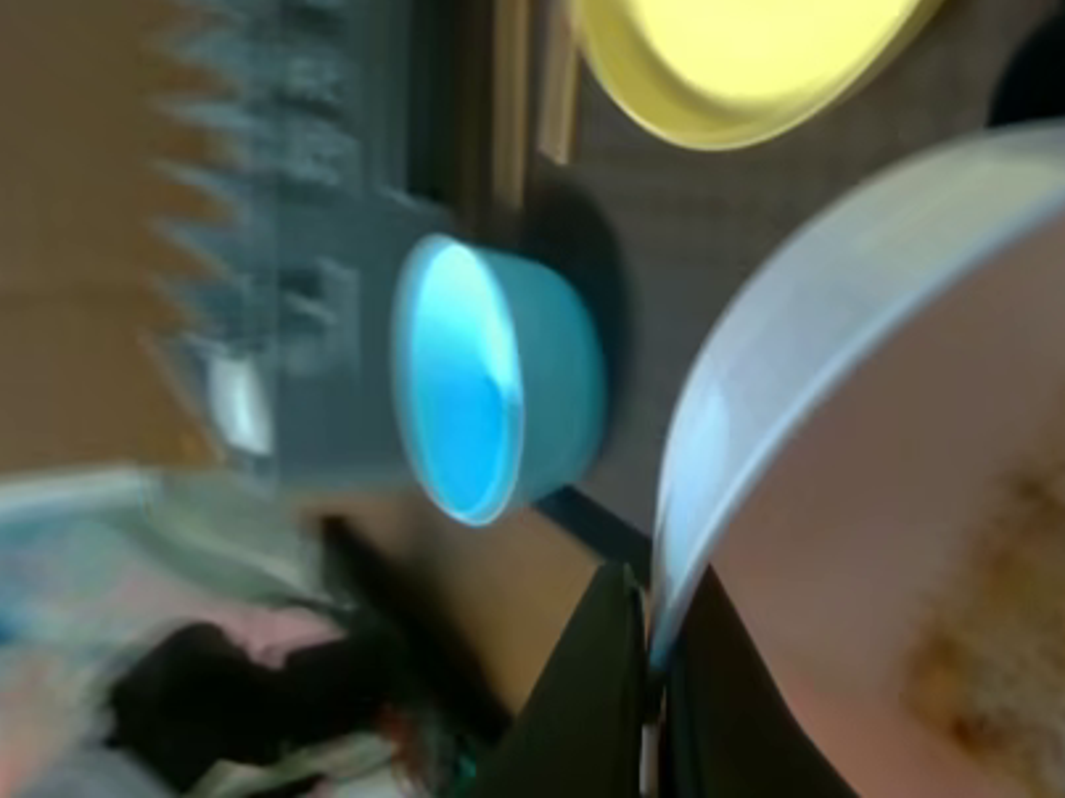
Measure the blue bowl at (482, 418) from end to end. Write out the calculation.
Physical size ≈ 10.3 cm
Endpoints: (498, 254), (498, 516)
Size in pixels = 516 - 254 = 262 px
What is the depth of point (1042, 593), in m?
0.139
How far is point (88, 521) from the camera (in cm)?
92.2
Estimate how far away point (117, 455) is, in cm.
92.5
